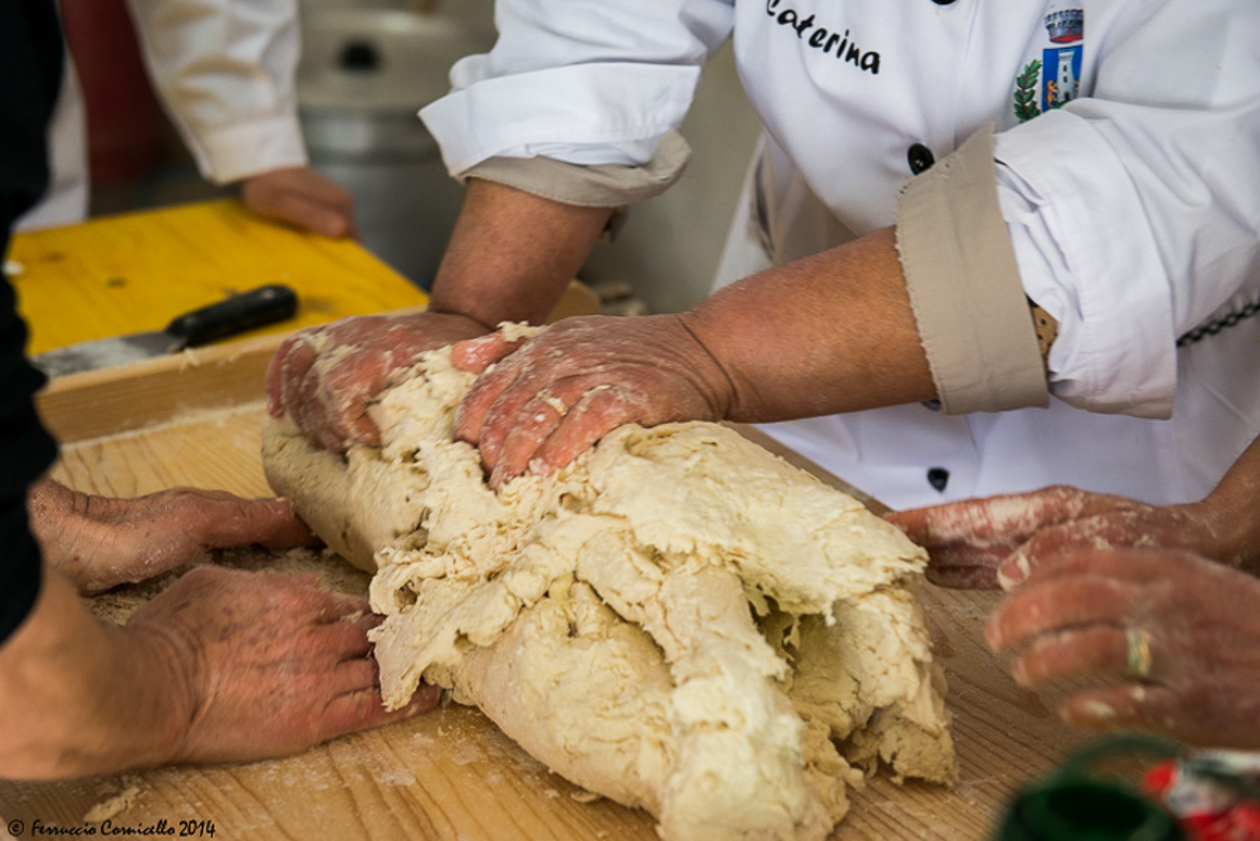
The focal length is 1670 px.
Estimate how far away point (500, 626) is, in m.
0.96
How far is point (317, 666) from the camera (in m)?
0.97
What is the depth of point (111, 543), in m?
1.05
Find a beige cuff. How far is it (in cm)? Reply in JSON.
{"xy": [968, 286], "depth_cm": 98.5}
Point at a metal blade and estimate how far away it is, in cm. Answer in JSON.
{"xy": [105, 353], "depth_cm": 132.0}
